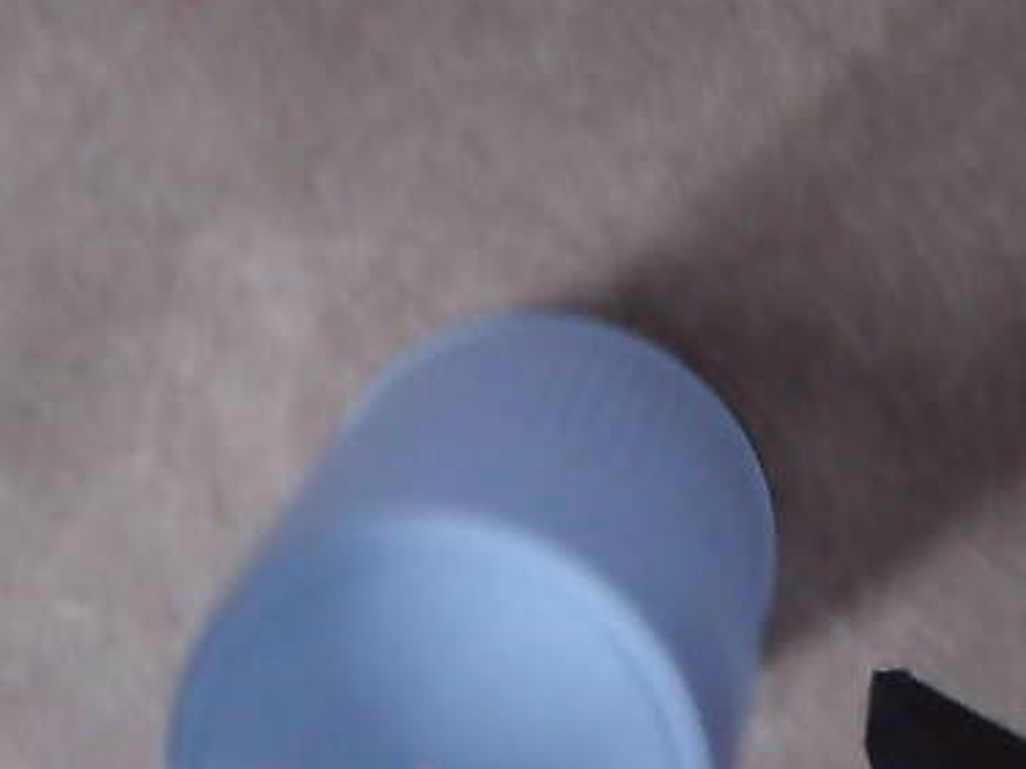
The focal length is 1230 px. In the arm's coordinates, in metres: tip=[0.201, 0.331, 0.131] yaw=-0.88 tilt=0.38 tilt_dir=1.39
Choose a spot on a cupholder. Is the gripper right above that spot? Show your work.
Cupholder: pixel (461, 753)
Spot straight below the gripper: (423, 716)
Gap right in the picture ~ 0.006 m
Gap up in the picture ~ -0.001 m
Picture right, in the arm's axes = (cos(yaw), sin(yaw)) = (cos(-0.88), sin(-0.88)) = (0.637, -0.771)
Picture up, in the arm's axes = (-sin(yaw), cos(yaw)) = (0.771, 0.637)
Move = gap right * picture right + gap up * picture up = 0.006 * (0.637, -0.771) + (-0.001) * (0.771, 0.637) = (0.003, -0.005) m
New position = tip + move = (0.201, 0.331) + (0.003, -0.005) = (0.204, 0.326) m
Distance to move = sqrt(0.003**2 + (-0.005)**2) = 0.006 m
Lined up (within 0.02 m)? 0.006 < 0.02, so yes
